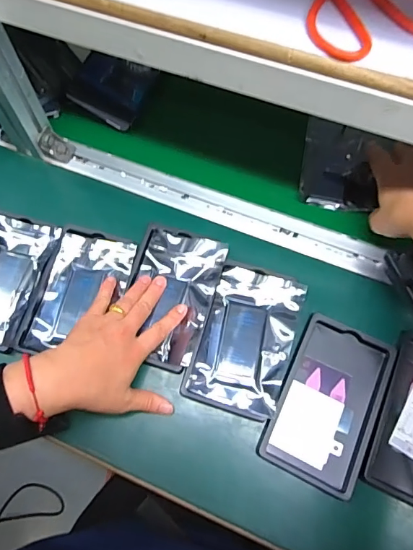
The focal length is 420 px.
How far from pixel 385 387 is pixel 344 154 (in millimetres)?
296

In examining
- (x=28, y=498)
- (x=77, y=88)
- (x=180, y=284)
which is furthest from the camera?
(x=28, y=498)

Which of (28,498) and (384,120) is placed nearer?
(384,120)

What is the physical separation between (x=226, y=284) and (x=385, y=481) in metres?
0.25

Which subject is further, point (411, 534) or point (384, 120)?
point (411, 534)

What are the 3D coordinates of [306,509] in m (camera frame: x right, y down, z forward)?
(0.094, 0.224, 0.415)

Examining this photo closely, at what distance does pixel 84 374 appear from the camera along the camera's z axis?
0.38 metres

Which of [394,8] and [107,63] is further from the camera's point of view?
[107,63]

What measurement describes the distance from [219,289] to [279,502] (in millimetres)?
221

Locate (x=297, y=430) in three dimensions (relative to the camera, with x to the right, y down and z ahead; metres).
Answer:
(0.091, 0.158, 0.437)

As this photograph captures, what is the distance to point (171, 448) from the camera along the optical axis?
1.443ft

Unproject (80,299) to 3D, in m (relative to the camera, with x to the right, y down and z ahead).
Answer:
(-0.145, 0.028, 0.467)

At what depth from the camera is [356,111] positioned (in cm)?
35.2

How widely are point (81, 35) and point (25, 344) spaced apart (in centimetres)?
32.3

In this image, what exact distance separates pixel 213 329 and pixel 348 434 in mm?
171

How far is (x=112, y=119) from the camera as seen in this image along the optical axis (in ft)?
1.80

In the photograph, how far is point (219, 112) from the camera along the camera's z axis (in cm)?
63.7

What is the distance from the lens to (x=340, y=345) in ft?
1.55

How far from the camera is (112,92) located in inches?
21.57

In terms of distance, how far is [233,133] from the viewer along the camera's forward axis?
66.4 cm

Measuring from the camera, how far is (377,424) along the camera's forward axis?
1.413ft

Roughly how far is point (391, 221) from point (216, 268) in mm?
192

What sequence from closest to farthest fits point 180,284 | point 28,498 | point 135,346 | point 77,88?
point 135,346
point 180,284
point 77,88
point 28,498
